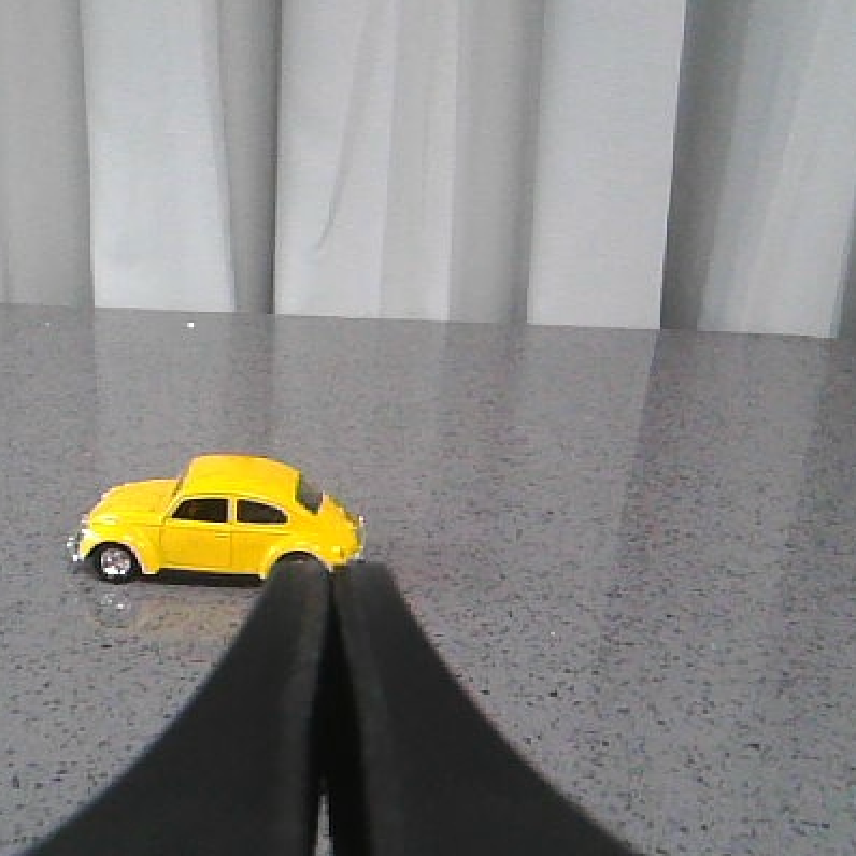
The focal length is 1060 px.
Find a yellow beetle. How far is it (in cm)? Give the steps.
Pixel: (237, 515)
Endpoints: (81, 520), (348, 512)
Size in pixels = sqrt((348 - 81)**2 + (520 - 512)**2) = 267 px
True size ~ 10.1 cm
Depth = focal length * true size / size in pixels = 1060 * 10.1 / 267 = 40.1 cm
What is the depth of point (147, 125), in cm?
71.4
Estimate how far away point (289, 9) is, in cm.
68.7
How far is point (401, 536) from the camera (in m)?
0.439
